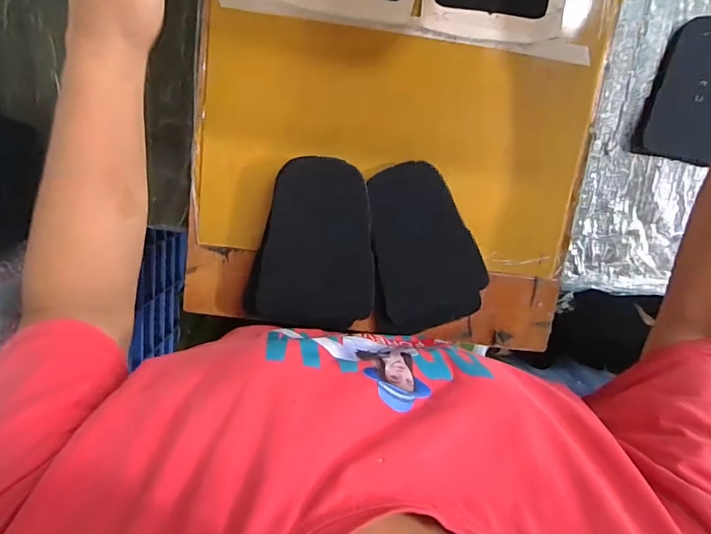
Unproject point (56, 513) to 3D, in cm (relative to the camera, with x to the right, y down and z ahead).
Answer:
(-12.3, 10.1, 18.2)

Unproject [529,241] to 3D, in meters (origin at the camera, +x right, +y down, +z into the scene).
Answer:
(0.168, -0.025, 0.425)

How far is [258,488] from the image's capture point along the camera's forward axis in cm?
20.0

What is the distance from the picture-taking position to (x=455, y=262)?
0.416 metres

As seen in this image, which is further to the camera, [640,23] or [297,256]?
[640,23]

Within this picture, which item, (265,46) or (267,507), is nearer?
(267,507)

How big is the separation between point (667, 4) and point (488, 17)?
0.693 ft

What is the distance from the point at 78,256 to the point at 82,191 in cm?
4.5

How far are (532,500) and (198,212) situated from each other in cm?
33.6

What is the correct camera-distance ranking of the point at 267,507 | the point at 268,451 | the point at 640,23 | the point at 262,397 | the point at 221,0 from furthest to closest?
the point at 640,23
the point at 221,0
the point at 262,397
the point at 268,451
the point at 267,507

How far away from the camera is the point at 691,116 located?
17.92 inches

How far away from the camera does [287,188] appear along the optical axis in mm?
377

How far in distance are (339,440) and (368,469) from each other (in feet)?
0.066

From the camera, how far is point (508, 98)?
39.9cm

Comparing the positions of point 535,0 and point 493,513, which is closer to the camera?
point 493,513

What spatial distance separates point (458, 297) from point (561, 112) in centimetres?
19.2

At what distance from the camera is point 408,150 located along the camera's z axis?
39.8cm

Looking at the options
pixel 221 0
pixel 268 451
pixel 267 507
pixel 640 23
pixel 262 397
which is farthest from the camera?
pixel 640 23

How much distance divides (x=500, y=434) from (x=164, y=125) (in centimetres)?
39.2

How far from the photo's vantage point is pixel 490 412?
26.8cm

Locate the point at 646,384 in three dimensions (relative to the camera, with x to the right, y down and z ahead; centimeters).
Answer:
(20.4, 8.2, 31.0)

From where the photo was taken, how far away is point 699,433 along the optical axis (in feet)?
0.873

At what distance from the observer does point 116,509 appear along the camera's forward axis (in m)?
0.186
